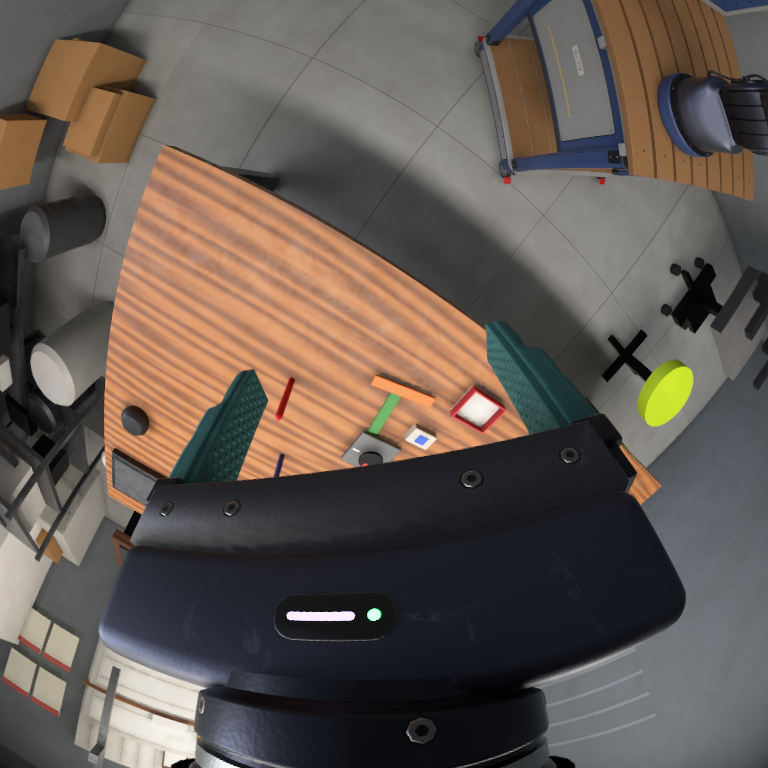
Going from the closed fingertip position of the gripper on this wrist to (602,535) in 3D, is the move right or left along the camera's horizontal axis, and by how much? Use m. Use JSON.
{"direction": "right", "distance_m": 0.042}

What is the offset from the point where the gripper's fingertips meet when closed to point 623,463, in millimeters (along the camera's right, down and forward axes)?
(66, 29, -88)

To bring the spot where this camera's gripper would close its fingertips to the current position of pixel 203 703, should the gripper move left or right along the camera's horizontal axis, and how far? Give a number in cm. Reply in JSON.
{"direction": "left", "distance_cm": 1.9}

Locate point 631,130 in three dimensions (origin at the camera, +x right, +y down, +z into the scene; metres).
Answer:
(0.484, -0.495, 0.370)

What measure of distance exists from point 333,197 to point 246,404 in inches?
51.06

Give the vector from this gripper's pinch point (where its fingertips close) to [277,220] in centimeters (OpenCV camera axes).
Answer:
(-20.1, -30.9, 41.0)

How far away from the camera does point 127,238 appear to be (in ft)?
3.79

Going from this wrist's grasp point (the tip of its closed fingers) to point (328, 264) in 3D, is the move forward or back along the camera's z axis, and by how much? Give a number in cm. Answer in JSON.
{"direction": "forward", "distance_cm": 46.5}

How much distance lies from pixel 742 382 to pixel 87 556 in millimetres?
6369

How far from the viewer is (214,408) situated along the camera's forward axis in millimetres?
125

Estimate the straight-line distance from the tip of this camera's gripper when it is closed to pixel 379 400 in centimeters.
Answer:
65.0

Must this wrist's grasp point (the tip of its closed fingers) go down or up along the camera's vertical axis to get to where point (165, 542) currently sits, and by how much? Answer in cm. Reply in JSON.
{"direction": "down", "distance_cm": 4.5}

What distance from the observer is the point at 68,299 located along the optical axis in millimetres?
1266

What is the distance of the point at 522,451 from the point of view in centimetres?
6.1

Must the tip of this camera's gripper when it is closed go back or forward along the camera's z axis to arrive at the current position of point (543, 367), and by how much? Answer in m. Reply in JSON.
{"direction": "back", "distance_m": 0.048}

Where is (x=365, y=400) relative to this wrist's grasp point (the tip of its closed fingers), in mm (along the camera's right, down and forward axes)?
(-38, 50, 646)

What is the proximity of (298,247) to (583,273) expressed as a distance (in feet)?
4.63

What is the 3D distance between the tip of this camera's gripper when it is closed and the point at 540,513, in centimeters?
11.3

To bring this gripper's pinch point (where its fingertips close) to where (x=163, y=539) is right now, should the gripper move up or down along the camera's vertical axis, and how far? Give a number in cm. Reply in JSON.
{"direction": "down", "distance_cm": 4.5}

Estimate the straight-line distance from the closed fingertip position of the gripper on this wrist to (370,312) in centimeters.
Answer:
54.4
